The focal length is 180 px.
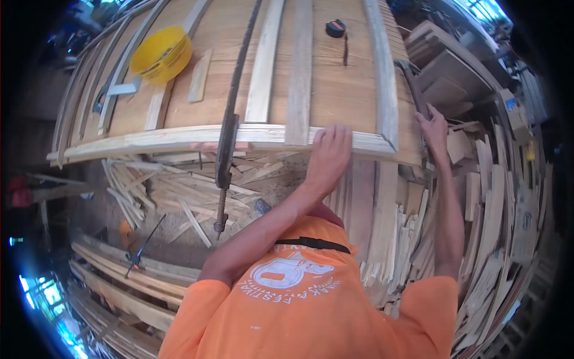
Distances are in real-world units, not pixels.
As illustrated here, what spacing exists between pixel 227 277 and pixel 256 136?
278mm

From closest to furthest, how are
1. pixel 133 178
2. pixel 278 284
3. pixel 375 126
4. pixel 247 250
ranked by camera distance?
pixel 278 284, pixel 247 250, pixel 375 126, pixel 133 178

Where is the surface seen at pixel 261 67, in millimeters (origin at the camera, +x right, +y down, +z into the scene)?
(-58, -283, 348)

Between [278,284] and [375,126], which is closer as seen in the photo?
[278,284]

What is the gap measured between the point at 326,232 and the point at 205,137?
37.2 cm

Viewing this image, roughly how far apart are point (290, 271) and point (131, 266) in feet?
5.45

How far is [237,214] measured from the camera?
59.81 inches

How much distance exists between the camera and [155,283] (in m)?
1.07

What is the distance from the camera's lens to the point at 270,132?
0.35m

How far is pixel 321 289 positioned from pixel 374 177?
1.13 meters

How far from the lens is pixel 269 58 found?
34.7 centimetres

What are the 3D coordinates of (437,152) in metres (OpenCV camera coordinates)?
(0.348, -0.090, 0.312)

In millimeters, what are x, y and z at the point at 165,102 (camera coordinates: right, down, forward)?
(-330, -239, 373)

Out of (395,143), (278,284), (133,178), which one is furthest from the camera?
(133,178)

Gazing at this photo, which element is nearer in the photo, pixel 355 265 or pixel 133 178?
pixel 355 265

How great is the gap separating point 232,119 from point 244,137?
0.145 ft

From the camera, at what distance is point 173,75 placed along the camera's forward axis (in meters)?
0.34

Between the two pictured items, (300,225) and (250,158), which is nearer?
(300,225)

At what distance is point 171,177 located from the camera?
1472mm

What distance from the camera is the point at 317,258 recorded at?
375mm

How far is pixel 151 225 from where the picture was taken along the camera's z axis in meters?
1.59

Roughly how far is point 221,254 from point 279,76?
424 mm

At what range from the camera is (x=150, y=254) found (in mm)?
1633
